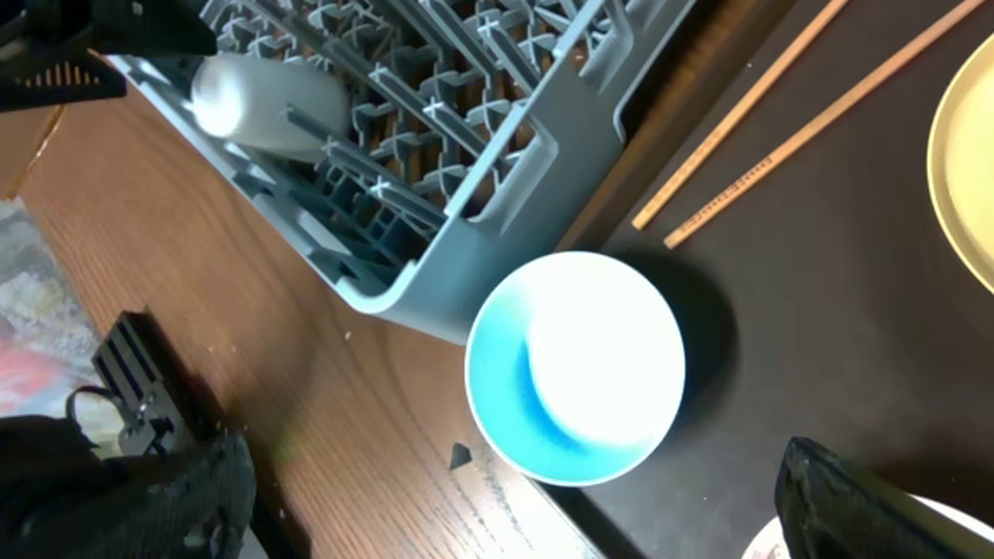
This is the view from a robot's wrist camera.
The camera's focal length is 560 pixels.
Q1. Answer right or left: which side of the gripper is the chopstick at (689,226) on in the image?
A1. Right.

Q2. The chopstick at (689,226) is where the yellow plate at (993,163) has to end up. Which way does it move, left or right?
A2. Left.

Q3. Looking at this image, if the gripper moves 4.8 inches forward, will the fingertips travel beyond the chopstick at (689,226)? (Y/N)
A3. N.

